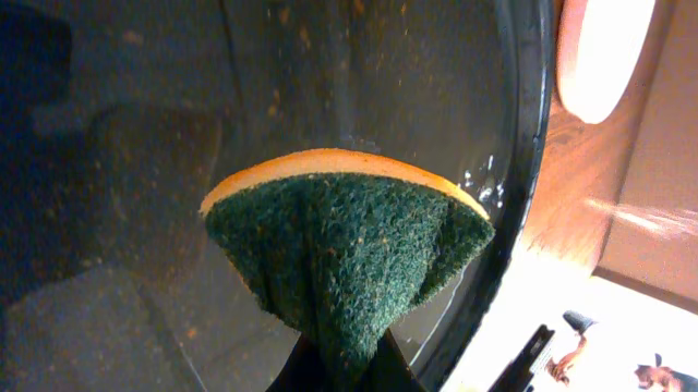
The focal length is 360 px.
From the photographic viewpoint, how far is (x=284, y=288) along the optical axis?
7.4cm

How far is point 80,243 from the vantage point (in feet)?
0.335

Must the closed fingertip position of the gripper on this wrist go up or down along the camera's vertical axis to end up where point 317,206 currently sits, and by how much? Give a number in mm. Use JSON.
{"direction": "up", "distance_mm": 32}

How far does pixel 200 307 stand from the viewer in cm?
13.4

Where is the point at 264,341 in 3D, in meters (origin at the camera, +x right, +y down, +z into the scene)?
(-0.039, 0.066, 0.161)

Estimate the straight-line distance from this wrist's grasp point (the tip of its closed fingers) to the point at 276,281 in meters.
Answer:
0.030

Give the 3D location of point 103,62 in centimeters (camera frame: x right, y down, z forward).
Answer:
(-6.7, -3.6, 9.5)

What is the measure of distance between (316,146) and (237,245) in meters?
0.084

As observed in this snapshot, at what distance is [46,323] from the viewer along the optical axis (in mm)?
101

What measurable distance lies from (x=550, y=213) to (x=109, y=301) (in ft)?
1.440

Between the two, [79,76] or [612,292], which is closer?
[79,76]

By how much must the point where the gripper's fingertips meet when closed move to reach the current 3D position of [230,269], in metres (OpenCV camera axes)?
(-0.046, -0.005, 0.044)

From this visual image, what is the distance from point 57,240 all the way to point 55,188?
0.049ft

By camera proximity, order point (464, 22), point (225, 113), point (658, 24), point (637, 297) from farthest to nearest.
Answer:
1. point (637, 297)
2. point (658, 24)
3. point (464, 22)
4. point (225, 113)

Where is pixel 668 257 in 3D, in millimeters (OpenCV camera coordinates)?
(648, 124, 713)

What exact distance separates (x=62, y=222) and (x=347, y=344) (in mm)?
88

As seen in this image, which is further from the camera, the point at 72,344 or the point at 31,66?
the point at 72,344

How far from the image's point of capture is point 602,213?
64.2 centimetres

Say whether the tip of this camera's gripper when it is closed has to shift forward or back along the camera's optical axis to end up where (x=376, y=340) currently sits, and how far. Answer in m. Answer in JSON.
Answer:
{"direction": "back", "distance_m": 0.023}

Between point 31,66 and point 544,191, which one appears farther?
point 544,191

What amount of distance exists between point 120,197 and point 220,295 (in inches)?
2.12

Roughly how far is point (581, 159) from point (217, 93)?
1.557 feet

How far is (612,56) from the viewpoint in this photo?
0.384m

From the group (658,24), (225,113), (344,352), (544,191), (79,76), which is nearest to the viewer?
(344,352)

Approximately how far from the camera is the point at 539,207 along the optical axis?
1.256 feet

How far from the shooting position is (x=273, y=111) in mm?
134

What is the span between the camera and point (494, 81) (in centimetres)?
23.8
